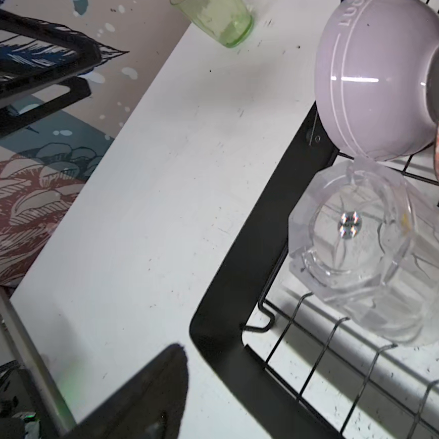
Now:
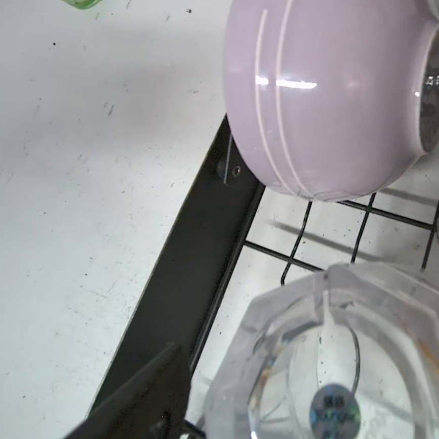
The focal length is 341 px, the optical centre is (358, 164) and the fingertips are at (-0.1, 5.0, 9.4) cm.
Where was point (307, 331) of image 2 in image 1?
[341, 189]
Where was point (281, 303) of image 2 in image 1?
[329, 178]
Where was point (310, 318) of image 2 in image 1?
[344, 182]
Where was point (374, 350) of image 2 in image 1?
[371, 193]
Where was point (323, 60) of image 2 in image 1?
[369, 64]
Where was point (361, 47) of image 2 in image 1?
[395, 56]
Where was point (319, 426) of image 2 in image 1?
[341, 230]
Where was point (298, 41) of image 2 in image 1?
[355, 52]
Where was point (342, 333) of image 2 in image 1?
[357, 188]
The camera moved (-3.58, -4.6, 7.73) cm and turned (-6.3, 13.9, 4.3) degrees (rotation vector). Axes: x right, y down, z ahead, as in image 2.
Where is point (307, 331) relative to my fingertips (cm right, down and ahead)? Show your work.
Same point in image 1: (341, 189)
Lens distortion: small
Without the rotation = (341, 189) rotated by (6.3, -13.9, -4.3) degrees = (256, 156)
Disparity in y = 156 − 331 = -175 px
Pixels from centre = 156 − 164 = -8 px
Depth = (focal length × move down − pixels from centre × move ahead) / disparity = (341 × (-4.6) − (-8) × 7.73) / (-175) = (-1568.6 − (-61.84)) / (-175) = -1506.76 / (-175) = 8.6 cm
Right of the camera ≈ -1.3 cm
Down from the camera ≈ 4.0 cm
From the fingertips = (right, down, depth) − fingertips = (-1.3, 4.0, 8.6) − (-0.1, 5.0, 9.4) = (-1.2, -1.0, -0.8) cm
If I closed now, would that point be between the fingertips? maybe
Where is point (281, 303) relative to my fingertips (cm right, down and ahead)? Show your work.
Same point in image 1: (329, 178)
Lens distortion: small
Without the rotation = (329, 178) rotated by (6.3, -13.9, -4.3) degrees = (242, 146)
Disparity in y = 146 − 303 = -157 px
Pixels from centre = 146 − 164 = -18 px
Depth = (focal length × move down − pixels from centre × move ahead) / disparity = (341 × (-4.6) − (-18) × 7.73) / (-157) = (-1568.6 − (-139.14)) / (-157) = -1429.46 / (-157) = 9.1 cm
Right of the camera ≈ -2.1 cm
Down from the camera ≈ 3.5 cm
From the fingertips = (right, down, depth) − fingertips = (-2.1, 3.5, 9.1) − (-0.1, 5.0, 9.4) = (-2.0, -1.5, -0.3) cm
If I closed now, would that point be between the fingertips? maybe
